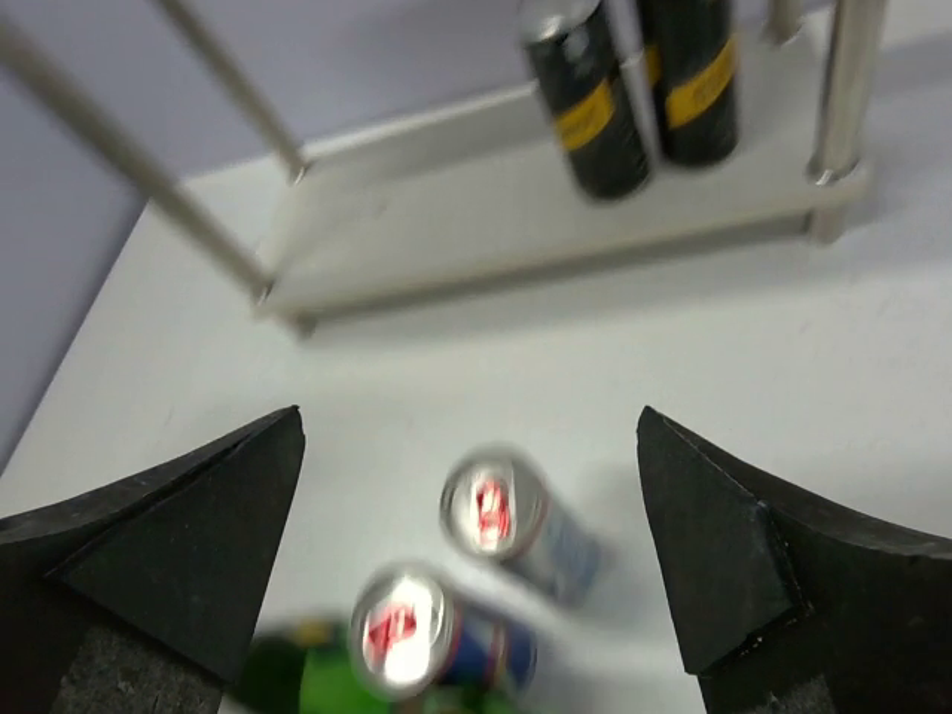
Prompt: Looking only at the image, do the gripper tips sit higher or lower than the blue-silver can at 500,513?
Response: higher

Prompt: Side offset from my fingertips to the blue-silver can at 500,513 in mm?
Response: 11 right

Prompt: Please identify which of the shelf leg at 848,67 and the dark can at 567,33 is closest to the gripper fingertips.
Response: dark can

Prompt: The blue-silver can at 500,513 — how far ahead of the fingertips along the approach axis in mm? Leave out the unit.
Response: 34

